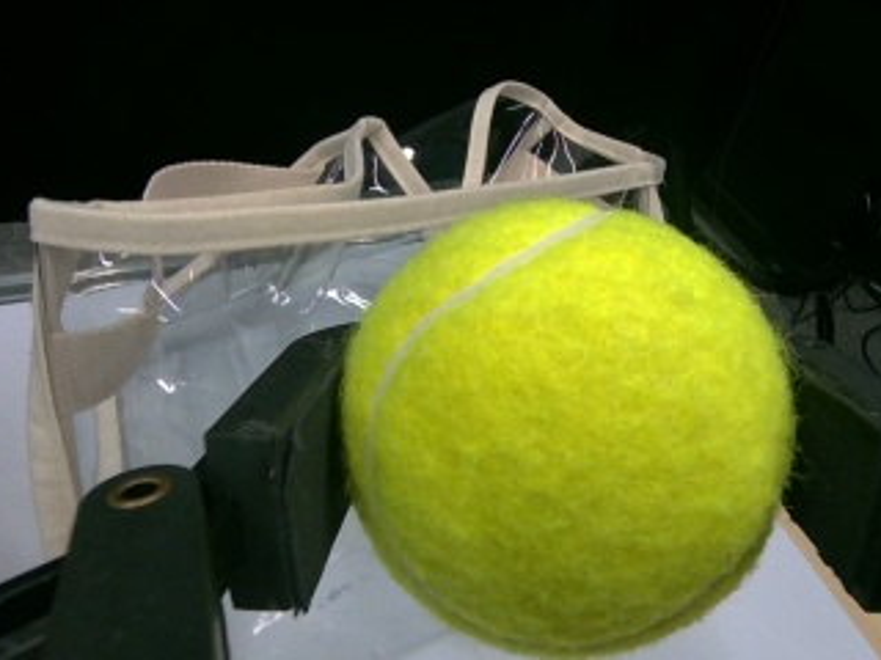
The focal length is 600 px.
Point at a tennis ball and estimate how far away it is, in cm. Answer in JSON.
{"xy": [568, 413], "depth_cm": 6.6}
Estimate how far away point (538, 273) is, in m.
0.070
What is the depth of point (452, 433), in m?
0.069
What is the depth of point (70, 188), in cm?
104.3
